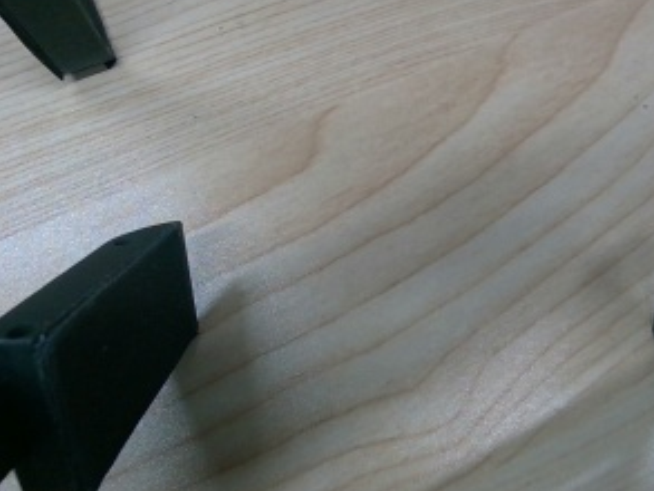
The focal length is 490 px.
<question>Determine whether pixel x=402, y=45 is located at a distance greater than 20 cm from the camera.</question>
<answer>No.</answer>
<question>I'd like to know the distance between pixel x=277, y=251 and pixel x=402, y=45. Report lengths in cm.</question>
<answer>I'd say 6.9 cm.</answer>
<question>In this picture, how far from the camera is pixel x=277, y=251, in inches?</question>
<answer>4.4 in.</answer>
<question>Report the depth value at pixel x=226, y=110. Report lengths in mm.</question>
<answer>129 mm, roughly.</answer>
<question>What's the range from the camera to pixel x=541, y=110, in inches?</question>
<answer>About 4.7 in from the camera.</answer>
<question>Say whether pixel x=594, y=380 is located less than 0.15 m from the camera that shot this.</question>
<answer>Yes.</answer>
